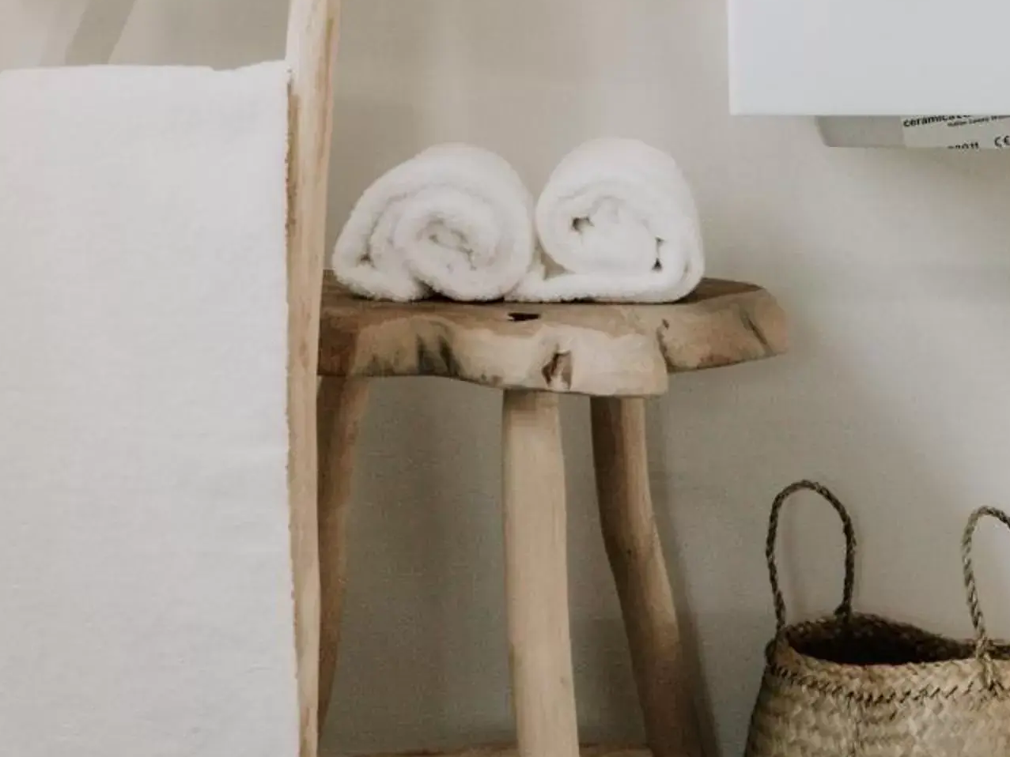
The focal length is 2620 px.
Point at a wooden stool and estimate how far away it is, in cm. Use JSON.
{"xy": [544, 629], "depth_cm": 205.2}
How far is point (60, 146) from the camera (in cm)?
198.6
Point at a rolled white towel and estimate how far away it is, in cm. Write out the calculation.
Location: (438, 228)
Edge pixels: (334, 259), (527, 202)
Span in the image = sqrt((527 - 334)^2 + (259 - 202)^2) = 201 px
Real span: about 16.7 cm
Depth = focal length * real span / span in the image = 2620 * 16.7 / 201 = 217.7 cm
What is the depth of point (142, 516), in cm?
193.6
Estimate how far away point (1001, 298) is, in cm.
245.5
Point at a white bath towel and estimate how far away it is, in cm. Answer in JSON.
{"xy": [58, 541], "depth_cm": 193.9}
